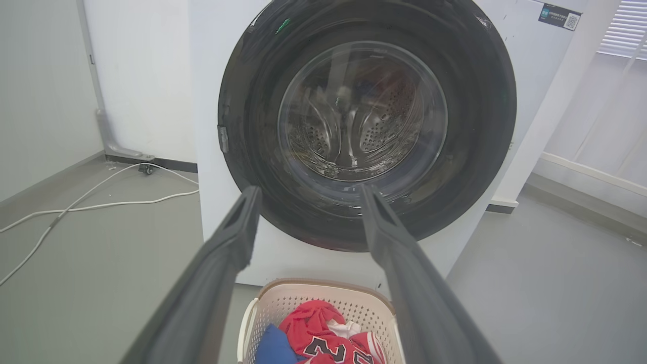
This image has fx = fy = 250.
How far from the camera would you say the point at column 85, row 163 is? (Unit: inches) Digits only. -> 39.1
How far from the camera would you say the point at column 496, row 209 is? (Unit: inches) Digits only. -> 48.2
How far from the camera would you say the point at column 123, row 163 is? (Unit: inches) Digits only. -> 44.8
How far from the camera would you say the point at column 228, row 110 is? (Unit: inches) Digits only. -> 15.9
